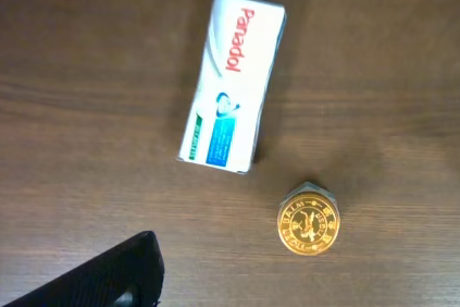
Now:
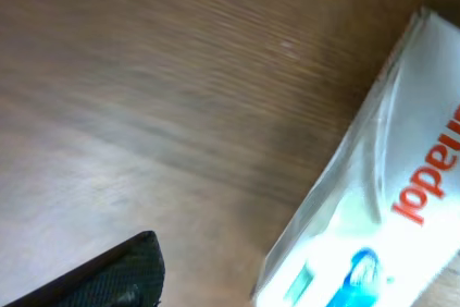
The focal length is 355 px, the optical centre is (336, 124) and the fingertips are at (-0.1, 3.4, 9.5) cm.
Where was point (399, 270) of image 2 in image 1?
[240, 99]
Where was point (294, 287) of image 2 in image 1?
[195, 131]
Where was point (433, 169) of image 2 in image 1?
[236, 46]
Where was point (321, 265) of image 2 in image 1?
[204, 110]
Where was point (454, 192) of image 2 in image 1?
[248, 54]
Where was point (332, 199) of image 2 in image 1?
[201, 76]
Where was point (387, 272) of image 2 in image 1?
[235, 102]
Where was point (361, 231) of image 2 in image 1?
[216, 84]
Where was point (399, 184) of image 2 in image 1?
[225, 57]
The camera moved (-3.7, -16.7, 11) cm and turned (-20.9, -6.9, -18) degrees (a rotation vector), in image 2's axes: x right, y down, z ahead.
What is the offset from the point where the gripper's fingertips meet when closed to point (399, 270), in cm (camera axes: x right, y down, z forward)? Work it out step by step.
Match in image 1: (240, 99)
Lens distortion: small
Corrected for the turn = (240, 99) rotated by (20.9, 6.9, 18) degrees = (311, -62)
Parallax in y = -62 - 270 = -332 px
Pixels from centre = -62 - 124 = -186 px
Depth = (focal length * move down - pixels from centre * move ahead) / parallax = (355 * (-16.7) - (-186) * 11) / (-332) = (-5928.5 - (-2046)) / (-332) = -3882.5 / (-332) = 11.7 cm
Right of the camera = (x - centre x) * depth / focal length = (399 - 336) * 11.7 / 355 = 2.1 cm
Down from the camera = (y - centre y) * depth / focal length = (270 - 124) * 11.7 / 355 = 4.8 cm
From the fingertips = (right, down, depth) - fingertips = (2.1, 4.8, 11.7) - (-0.1, 3.4, 9.5) = (2.2, 1.4, 2.2) cm
Would the fingertips close on that exact spot? no
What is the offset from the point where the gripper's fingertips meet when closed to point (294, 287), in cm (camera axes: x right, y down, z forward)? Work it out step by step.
Match in image 1: (195, 131)
Lens distortion: small
Corrected for the turn = (195, 131) rotated by (20.9, 6.9, 18) degrees = (259, -40)
Parallax in y = -40 - 287 = -327 px
Pixels from centre = -40 - 124 = -164 px
Depth = (focal length * move down - pixels from centre * move ahead) / parallax = (355 * (-16.7) - (-164) * 11) / (-327) = (-5928.5 - (-1804)) / (-327) = -4124.5 / (-327) = 12.6 cm
Right of the camera = (x - centre x) * depth / focal length = (294 - 336) * 12.6 / 355 = -1.5 cm
Down from the camera = (y - centre y) * depth / focal length = (287 - 124) * 12.6 / 355 = 5.8 cm
From the fingertips = (right, down, depth) - fingertips = (-1.5, 5.8, 12.6) - (-0.1, 3.4, 9.5) = (-1.4, 2.4, 3.1) cm
Would the fingertips close on that exact spot? no
